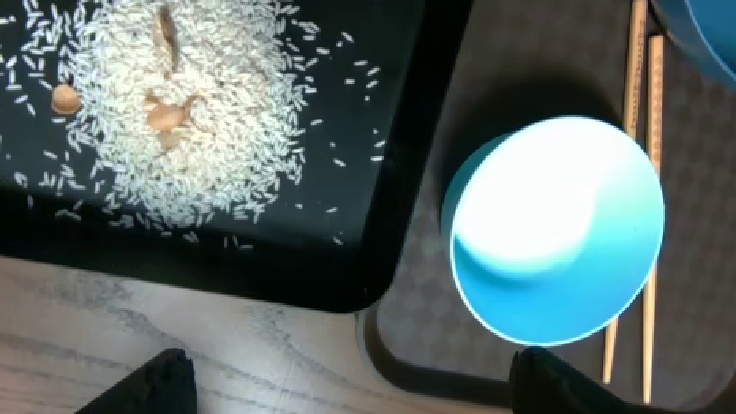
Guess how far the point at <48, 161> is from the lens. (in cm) 24.4 cm.
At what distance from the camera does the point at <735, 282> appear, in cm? 35.9 cm.
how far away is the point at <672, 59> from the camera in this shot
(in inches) 12.2 in.
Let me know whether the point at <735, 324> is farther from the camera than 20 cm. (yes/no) Yes.
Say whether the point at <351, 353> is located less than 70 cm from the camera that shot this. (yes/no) Yes.
